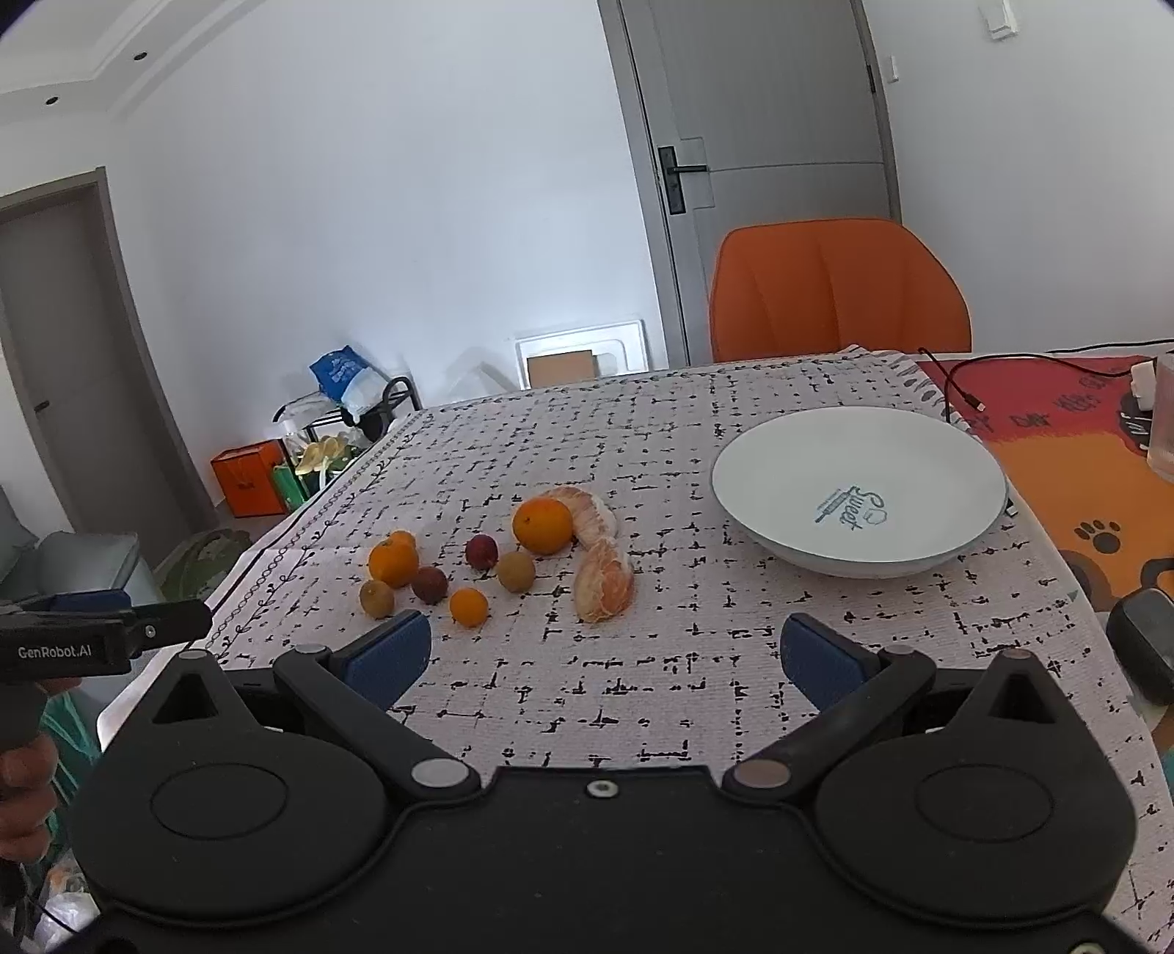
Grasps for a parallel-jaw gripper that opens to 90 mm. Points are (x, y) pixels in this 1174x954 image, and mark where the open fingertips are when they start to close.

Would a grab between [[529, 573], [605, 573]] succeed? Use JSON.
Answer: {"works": false, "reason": "finger_hits_object"}

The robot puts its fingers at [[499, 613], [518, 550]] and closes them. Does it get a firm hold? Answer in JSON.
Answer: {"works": false, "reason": "blocked"}

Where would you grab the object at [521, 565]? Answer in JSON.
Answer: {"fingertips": [[492, 578], [547, 576]]}

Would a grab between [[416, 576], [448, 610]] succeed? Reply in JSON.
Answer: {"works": false, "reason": "blocked"}

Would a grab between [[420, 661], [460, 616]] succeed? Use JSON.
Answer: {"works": false, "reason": "misses"}

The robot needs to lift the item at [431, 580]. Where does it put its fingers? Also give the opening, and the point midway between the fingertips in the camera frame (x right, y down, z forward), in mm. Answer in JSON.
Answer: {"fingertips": [[414, 610], [452, 572]], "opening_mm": 42, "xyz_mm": [-119, 73, 367]}

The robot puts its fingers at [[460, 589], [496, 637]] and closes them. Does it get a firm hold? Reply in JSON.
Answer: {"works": true}

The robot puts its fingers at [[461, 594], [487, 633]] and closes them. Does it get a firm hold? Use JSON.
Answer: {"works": true}

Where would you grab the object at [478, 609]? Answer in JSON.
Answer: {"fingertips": [[444, 621], [500, 605]]}

